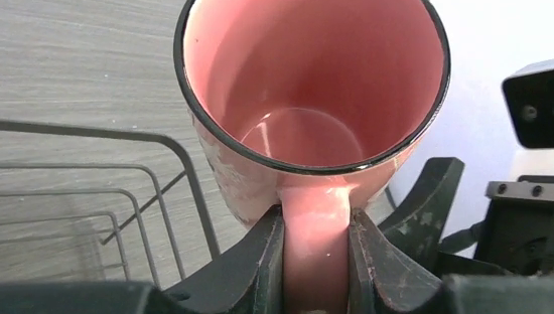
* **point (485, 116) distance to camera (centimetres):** 66.8
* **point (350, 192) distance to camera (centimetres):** 13.1
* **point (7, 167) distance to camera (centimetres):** 36.1
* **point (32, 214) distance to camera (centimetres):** 35.8
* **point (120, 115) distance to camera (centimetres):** 46.3
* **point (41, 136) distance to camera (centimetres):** 39.7
